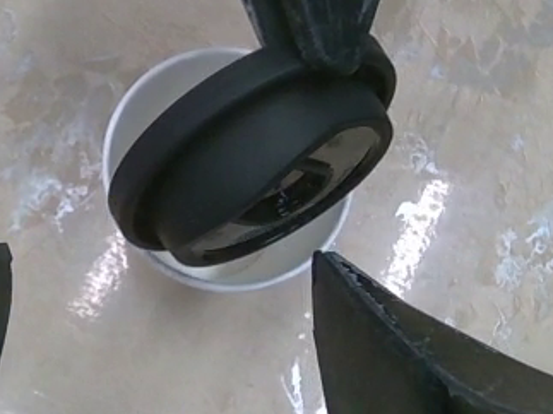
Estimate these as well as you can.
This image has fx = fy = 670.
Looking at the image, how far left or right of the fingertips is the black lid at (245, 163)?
Roughly 20 millimeters right.
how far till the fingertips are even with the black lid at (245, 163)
The black lid at (245, 163): 20 millimeters.
